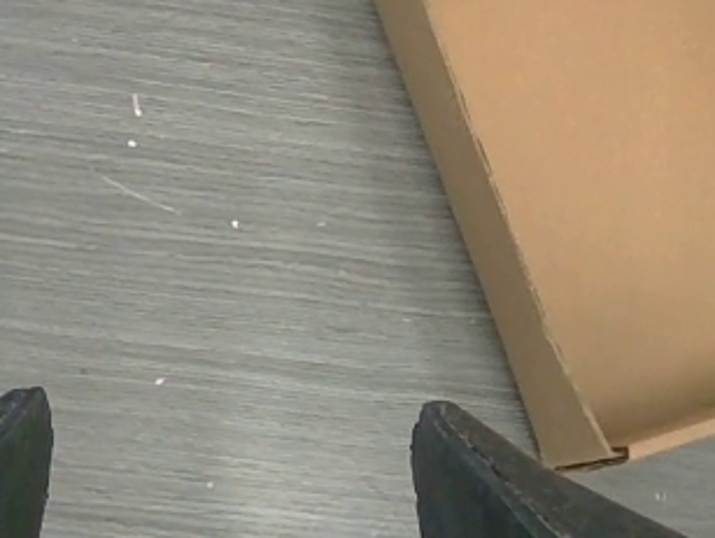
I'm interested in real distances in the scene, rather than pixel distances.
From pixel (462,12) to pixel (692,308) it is 16.5 centimeters.
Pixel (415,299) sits 38.8 centimeters from the camera.
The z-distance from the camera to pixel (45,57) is 38.3 centimeters.
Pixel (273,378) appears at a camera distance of 36.8 centimeters.
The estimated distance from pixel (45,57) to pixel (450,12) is 18.2 centimeters.
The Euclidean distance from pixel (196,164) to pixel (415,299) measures 10.8 centimeters.
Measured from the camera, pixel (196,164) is 38.4 centimeters away.
